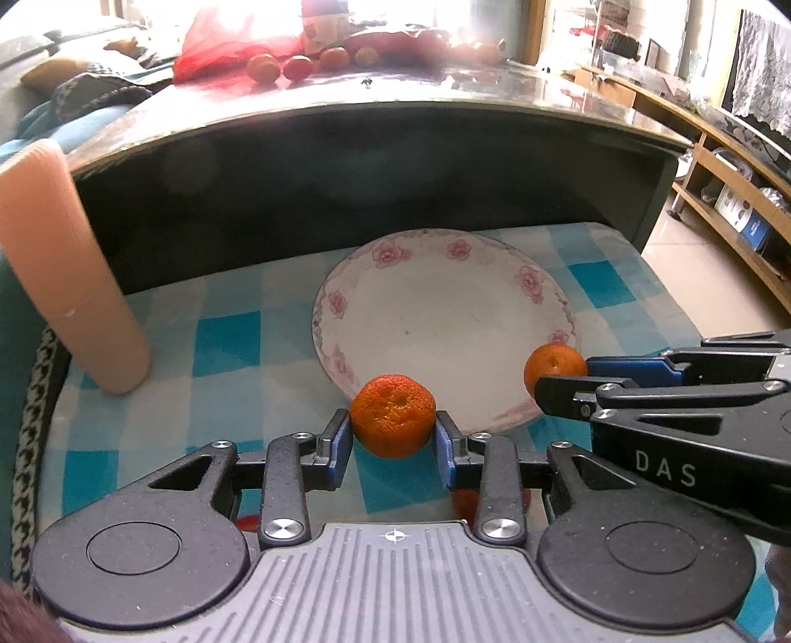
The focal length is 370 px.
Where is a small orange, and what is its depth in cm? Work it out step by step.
Position in the image: (391, 414)
Endpoints: (358, 392), (427, 440)
Size in the image = √((427 - 358)² + (440 - 392)²) = 84 px
Actual size ≈ 3.1 cm
Depth = focal length × actual size / size in the image = 370 × 3.1 / 84 = 13.7 cm
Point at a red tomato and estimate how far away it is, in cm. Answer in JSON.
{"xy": [297, 68], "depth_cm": 27.4}
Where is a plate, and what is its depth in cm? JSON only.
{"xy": [446, 309], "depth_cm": 27.5}
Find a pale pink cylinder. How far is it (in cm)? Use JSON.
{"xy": [86, 322], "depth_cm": 16.9}
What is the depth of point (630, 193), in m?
0.331
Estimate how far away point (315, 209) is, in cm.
27.9
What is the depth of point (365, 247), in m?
0.280
